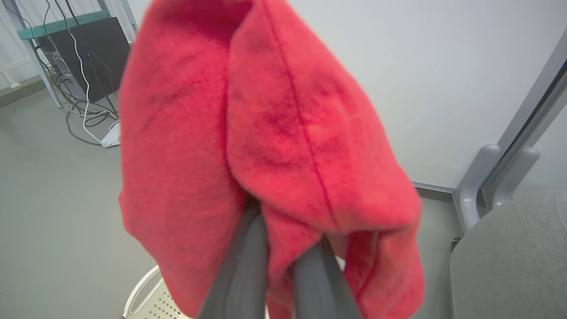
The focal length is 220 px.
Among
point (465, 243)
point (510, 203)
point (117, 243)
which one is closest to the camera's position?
point (510, 203)

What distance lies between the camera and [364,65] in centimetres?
47.0

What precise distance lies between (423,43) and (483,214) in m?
0.460

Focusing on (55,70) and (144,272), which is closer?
(144,272)

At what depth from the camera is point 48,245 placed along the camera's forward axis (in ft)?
2.103

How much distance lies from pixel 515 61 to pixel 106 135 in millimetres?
1498

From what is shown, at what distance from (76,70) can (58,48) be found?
141mm

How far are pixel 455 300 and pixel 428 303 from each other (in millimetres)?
139

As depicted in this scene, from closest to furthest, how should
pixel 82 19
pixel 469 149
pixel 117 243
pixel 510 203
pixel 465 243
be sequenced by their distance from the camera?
pixel 510 203, pixel 465 243, pixel 469 149, pixel 117 243, pixel 82 19

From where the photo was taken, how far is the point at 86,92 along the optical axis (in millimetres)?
1371

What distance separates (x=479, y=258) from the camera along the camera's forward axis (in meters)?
0.322

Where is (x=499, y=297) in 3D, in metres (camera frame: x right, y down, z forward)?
(0.274, 0.176, 0.253)

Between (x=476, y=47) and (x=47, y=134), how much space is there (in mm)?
1923

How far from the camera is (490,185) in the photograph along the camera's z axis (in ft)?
1.774

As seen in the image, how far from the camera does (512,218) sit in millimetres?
292

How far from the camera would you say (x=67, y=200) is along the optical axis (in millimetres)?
783

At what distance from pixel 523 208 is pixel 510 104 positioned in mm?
251

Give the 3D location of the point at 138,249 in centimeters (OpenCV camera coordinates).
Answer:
(-41.2, 26.4, 61.1)

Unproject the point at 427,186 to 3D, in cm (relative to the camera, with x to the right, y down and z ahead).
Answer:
(41.7, 8.3, 61.4)

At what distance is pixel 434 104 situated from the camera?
0.467 meters

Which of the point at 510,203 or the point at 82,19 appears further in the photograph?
the point at 82,19

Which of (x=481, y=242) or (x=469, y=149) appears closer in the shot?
(x=481, y=242)

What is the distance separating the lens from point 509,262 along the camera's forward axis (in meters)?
0.260
